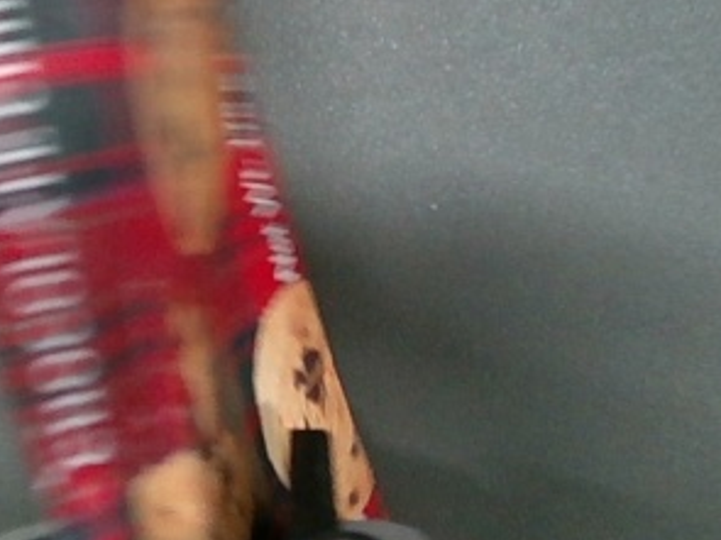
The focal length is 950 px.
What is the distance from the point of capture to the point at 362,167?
0.641 ft

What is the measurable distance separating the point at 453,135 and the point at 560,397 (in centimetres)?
5.8

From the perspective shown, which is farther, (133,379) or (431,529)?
(431,529)

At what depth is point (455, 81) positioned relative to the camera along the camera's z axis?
7.53 inches

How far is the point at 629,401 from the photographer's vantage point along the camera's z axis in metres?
0.202

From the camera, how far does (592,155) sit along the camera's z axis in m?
0.193

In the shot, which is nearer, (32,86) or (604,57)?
(32,86)

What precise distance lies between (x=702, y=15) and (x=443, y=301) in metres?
0.076

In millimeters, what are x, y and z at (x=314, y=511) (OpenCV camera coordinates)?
(-7, 32, 131)

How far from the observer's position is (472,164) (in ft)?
0.638

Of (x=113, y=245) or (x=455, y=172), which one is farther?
(x=455, y=172)

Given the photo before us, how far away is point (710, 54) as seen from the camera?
0.188m

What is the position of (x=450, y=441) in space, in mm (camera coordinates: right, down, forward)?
(18, 35, 206)

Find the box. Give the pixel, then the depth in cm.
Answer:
(32,54), 10.1 cm

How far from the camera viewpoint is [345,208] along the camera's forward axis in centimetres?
19.7

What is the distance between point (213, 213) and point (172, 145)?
0.014m

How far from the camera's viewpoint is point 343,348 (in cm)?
20.3

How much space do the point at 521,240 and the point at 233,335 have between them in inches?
3.32
